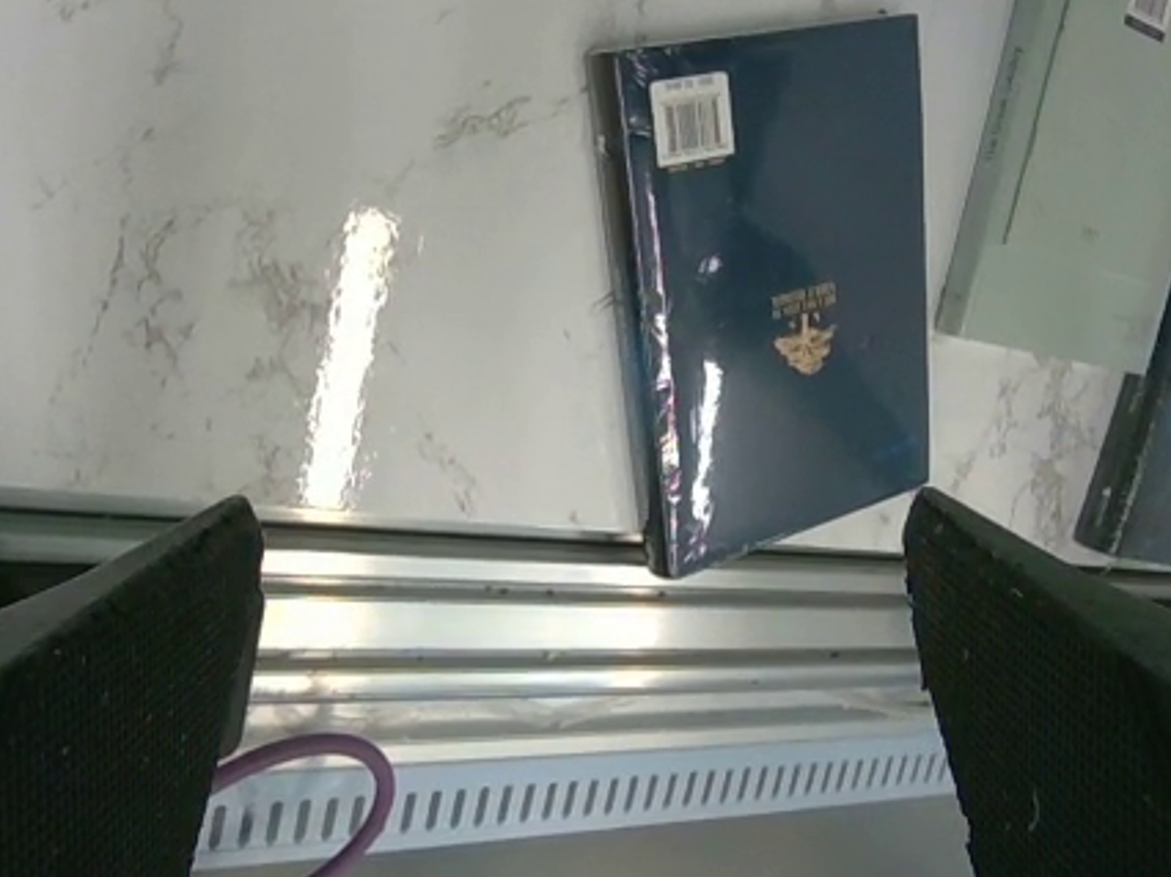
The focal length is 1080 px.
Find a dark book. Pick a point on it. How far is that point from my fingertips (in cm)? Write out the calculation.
Where the fingertips would meet: pixel (575, 515), depth ≈ 14.9 cm
Dark book: pixel (765, 149), depth ≈ 43.1 cm
Ahead = object depth − fingertip depth = 43.1 − 14.9 = 28.2 cm
Right of the fingertips ≈ 7.3 cm
Down from the fingertips ≈ -11.1 cm
Distance = √(ahead² + right² + down²) = √(28.2² + 7.3² + (-11.1)²) = 31.2 cm
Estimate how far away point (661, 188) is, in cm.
41.2
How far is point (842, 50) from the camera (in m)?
0.440
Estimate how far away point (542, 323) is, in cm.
42.6
